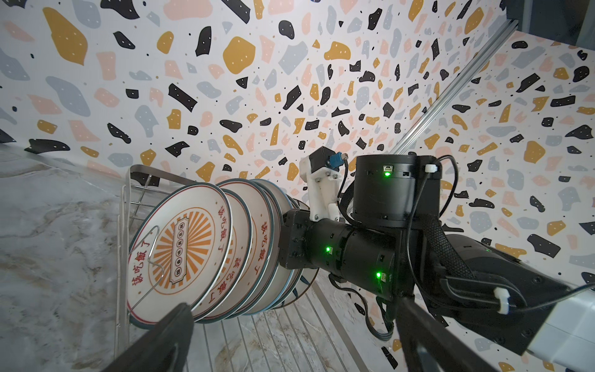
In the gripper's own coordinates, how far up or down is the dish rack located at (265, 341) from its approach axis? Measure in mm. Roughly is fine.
I'd say 302 mm down.
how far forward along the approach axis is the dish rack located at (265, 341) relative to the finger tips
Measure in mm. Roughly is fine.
Looks like 166 mm.
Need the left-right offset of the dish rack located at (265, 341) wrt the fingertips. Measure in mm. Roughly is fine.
Roughly 49 mm left.
